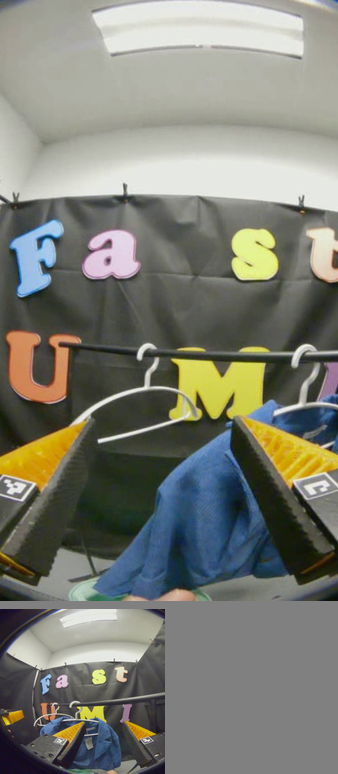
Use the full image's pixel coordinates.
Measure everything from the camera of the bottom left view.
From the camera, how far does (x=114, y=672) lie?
86.1 centimetres

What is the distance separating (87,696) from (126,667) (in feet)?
2.341

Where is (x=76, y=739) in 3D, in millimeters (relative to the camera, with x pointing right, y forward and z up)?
(-15, 91, -83)

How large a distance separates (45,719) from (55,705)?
526 millimetres

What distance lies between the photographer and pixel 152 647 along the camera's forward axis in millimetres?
370

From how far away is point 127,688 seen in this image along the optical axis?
77.6cm

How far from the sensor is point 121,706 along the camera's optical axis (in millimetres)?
765

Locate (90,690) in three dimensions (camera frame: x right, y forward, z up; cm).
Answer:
(10.0, 87.6, 1.7)

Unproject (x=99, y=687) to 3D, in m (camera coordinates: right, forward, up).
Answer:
(0.202, 0.856, 0.055)

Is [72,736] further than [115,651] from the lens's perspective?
No

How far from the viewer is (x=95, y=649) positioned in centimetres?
165.5

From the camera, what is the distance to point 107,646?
1567mm

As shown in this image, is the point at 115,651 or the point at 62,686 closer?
the point at 62,686

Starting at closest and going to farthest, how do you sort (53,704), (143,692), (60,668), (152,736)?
(152,736)
(53,704)
(143,692)
(60,668)

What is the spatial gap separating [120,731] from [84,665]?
1.133 metres

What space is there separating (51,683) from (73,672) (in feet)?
1.228

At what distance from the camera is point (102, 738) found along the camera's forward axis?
0.230 m

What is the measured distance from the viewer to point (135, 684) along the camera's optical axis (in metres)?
0.758

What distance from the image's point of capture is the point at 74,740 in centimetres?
8.5

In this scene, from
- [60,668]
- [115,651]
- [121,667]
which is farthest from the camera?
[115,651]

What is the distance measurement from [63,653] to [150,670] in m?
2.293

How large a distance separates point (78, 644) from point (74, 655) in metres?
0.626
